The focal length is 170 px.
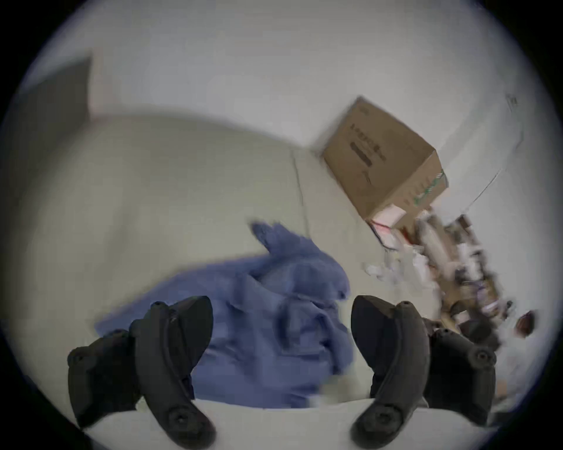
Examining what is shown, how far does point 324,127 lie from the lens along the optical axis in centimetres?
93.8

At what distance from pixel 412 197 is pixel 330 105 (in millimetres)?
707

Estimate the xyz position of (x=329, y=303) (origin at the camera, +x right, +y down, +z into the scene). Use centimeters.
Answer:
(10.5, 17.1, 33.0)

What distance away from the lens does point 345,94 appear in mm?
752

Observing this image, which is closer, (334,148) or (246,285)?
(246,285)

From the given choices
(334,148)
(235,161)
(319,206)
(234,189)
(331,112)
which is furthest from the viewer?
(334,148)

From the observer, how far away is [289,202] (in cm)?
56.5

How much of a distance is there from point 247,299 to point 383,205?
0.727m

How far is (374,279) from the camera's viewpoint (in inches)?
20.65

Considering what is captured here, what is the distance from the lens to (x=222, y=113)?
72.0 cm

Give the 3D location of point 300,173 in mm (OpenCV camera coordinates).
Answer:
(89, -243, 746)

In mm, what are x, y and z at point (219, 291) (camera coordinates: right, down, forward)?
(-119, 126, 288)

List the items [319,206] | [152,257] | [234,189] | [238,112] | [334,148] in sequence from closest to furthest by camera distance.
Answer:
[152,257], [234,189], [319,206], [238,112], [334,148]

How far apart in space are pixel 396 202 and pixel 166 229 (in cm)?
92.2

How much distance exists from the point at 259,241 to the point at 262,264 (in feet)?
0.204

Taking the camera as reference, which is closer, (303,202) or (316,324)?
(316,324)

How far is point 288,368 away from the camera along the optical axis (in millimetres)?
226

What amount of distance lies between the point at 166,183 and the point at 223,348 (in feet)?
1.383

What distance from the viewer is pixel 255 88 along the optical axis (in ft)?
2.143

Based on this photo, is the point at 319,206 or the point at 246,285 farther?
the point at 319,206

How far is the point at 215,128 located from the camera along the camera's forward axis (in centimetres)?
68.0

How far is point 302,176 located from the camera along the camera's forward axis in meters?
0.739

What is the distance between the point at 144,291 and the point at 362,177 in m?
0.969
